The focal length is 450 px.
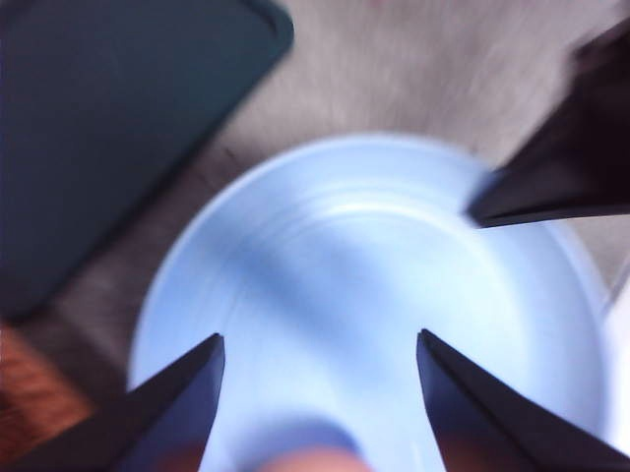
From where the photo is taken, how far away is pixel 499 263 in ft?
0.81

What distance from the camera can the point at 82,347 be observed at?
10.03 inches

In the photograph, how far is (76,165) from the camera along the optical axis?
28.9 cm

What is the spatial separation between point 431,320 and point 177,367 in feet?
0.54

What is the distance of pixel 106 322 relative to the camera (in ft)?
0.86

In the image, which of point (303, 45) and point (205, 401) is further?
point (303, 45)

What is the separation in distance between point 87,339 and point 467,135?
0.28 m

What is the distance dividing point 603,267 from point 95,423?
0.31m

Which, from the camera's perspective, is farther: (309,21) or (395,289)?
(309,21)

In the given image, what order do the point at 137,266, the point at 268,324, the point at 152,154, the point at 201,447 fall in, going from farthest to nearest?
1. the point at 152,154
2. the point at 137,266
3. the point at 268,324
4. the point at 201,447

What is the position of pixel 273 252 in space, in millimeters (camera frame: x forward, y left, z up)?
(259, 32, -10)

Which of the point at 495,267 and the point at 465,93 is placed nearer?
the point at 495,267

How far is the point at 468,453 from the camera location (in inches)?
3.63

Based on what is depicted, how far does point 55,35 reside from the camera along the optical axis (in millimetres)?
314

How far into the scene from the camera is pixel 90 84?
0.31 m

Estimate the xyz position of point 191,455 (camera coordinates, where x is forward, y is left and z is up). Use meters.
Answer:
(0.099, 0.030, -0.049)

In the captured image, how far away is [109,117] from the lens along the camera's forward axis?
30.1 cm

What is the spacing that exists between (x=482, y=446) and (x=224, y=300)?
7.29 inches

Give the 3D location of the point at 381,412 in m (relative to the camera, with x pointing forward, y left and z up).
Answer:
(0.232, -0.028, -0.092)

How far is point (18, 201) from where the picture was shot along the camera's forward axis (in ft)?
0.91

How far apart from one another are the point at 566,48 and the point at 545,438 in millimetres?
376

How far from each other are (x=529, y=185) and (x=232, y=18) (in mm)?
253

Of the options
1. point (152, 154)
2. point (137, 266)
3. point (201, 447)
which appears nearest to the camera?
point (201, 447)
